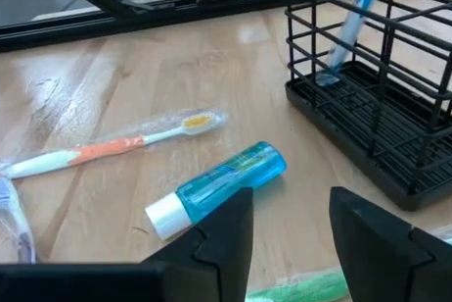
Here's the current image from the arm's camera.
Input: A hand sweeping in sideways from the left side of the frame would come level with which one first, the teal toothpaste tube at (220, 187) or the orange-handled toothbrush at (113, 148)?
Output: the orange-handled toothbrush
Input: Suppose the frame were flipped horizontally; would the teal toothpaste tube at (220, 187) then be rightward of the orange-handled toothbrush at (113, 148)?
Output: no
